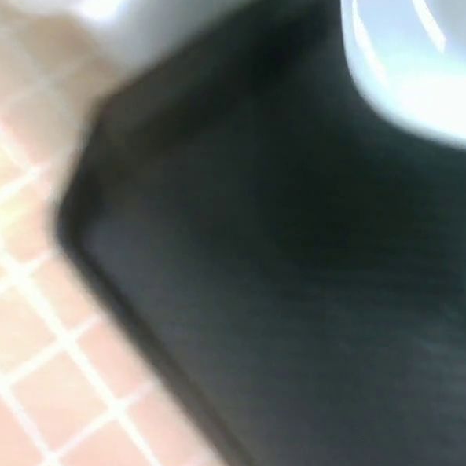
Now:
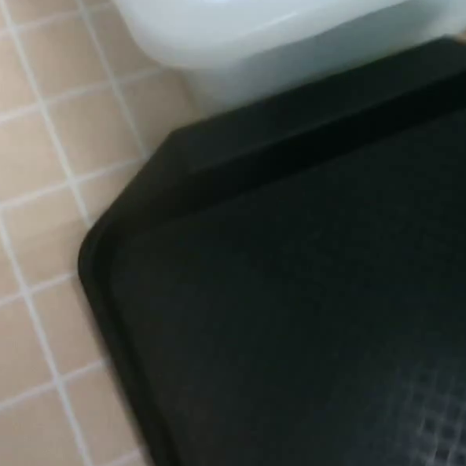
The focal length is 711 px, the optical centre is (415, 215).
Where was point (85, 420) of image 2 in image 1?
[97, 365]
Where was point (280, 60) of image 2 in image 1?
[168, 5]
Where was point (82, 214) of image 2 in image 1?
[47, 196]
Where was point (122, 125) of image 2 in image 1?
[60, 113]
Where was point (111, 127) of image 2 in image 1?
[52, 118]
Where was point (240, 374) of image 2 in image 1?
[221, 292]
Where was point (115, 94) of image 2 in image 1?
[48, 89]
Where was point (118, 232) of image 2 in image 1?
[80, 201]
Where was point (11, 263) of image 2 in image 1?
out of view
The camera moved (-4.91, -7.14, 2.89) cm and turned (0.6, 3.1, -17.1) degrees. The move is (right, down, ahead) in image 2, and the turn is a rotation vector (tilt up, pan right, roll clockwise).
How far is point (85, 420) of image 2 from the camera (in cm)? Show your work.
In image 1: (97, 365)
Lens distortion: small
With the camera's turn undone = (97, 365) rotated by (-0.6, -3.1, 17.1) degrees = (17, 268)
Parallax in y = 268 - 420 = -152 px
Pixels from centre = 268 - 215 = 53 px
Depth = (focal length · move down - pixels from centre · move ahead) / parallax = (711 · (-7.14) - 53 · 2.89) / (-152) = (-5076.54 - 153.17) / (-152) = -5229.71 / (-152) = 34.4 cm
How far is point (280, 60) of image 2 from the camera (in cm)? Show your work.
In image 1: (168, 5)
Lens distortion: small
With the camera's turn undone = (168, 5) rotated by (-0.6, -3.1, 17.1) degrees = (199, -61)
Parallax in y = -61 - 60 = -121 px
Pixels from centre = -61 - 215 = -276 px
Depth = (focal length · move down - pixels from centre · move ahead) / parallax = (711 · (-7.14) - (-276) · 2.89) / (-121) = (-5076.54 - (-797.64)) / (-121) = -4278.9 / (-121) = 35.4 cm
